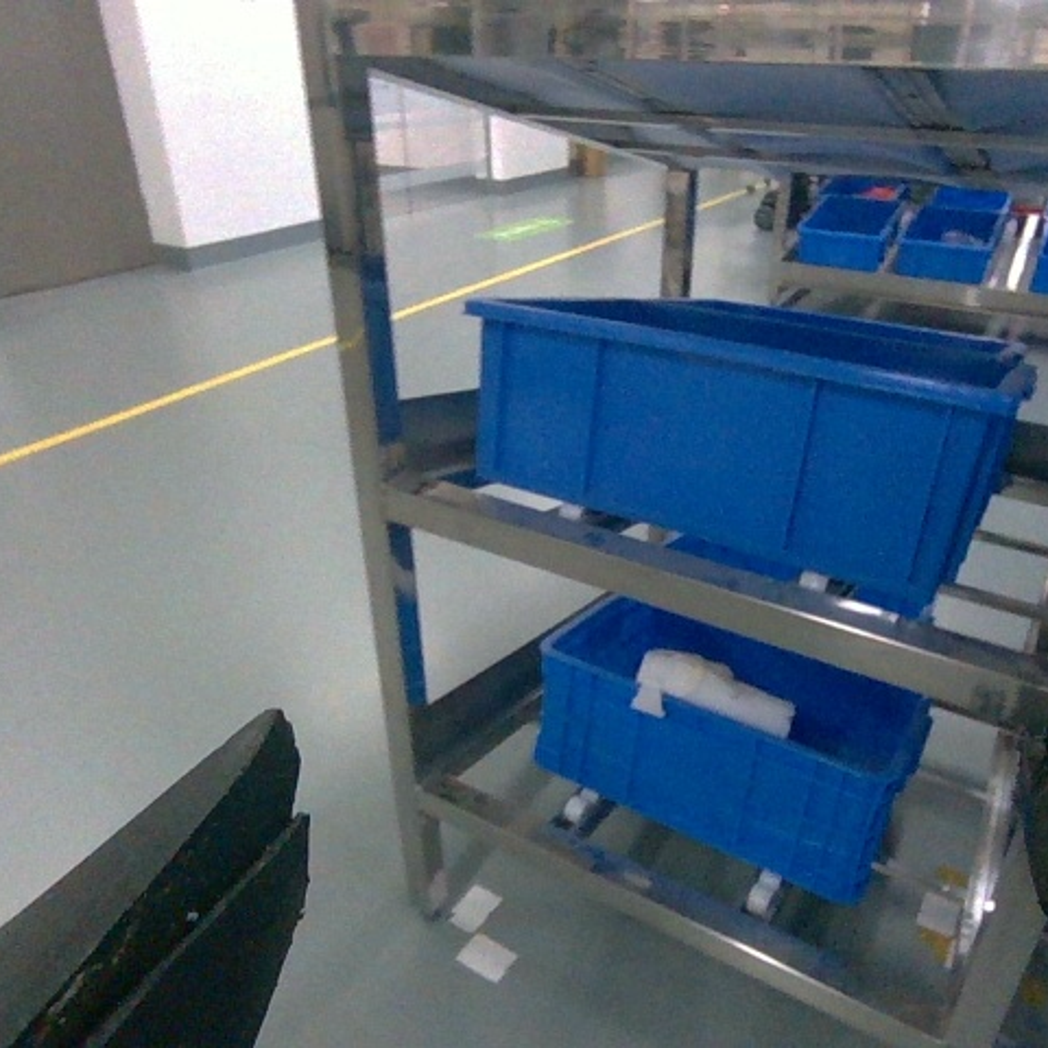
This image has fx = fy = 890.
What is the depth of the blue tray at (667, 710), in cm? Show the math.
Real span ≈ 41.1 cm
Edges: (544, 658), (892, 805)
Apparent span = √((892 - 544)² + (805 - 658)²) = 378 px
Depth = focal length × real span / apparent span = 890 × 41.1 / 378 = 96.8 cm
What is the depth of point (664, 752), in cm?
99.2
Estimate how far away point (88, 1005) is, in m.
0.069
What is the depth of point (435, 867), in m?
1.185
